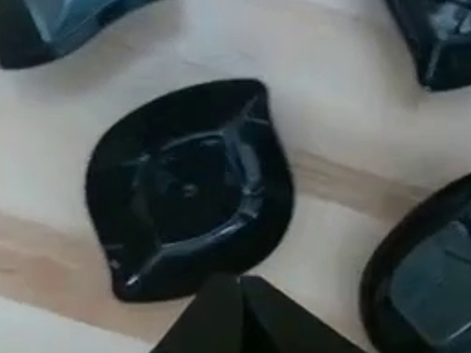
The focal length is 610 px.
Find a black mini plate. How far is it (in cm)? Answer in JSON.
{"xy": [191, 191], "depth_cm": 26.6}
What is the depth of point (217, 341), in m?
0.08
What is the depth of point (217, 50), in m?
0.28
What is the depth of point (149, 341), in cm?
29.8
